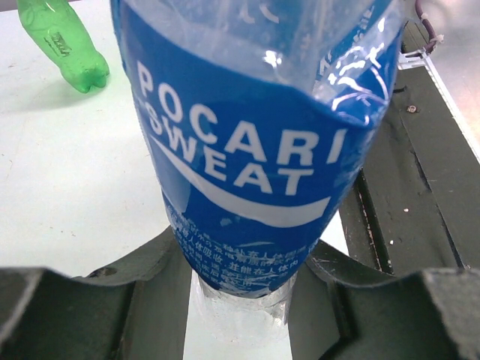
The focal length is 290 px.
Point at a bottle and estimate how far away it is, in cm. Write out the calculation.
Pixel: (50, 22)
Edge pixels: (46, 54), (83, 26)
Size in pixels = √((83 − 46)² + (54 − 26)²) = 46 px
True size ≈ 5.8 cm
Distance = focal length × true size ÷ size in pixels = 290 × 5.8 ÷ 46 = 36.6 cm
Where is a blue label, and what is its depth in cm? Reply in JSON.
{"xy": [257, 161], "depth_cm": 5.6}
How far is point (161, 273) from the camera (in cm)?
8.1
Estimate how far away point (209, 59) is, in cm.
4.8
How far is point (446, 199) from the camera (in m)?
0.29
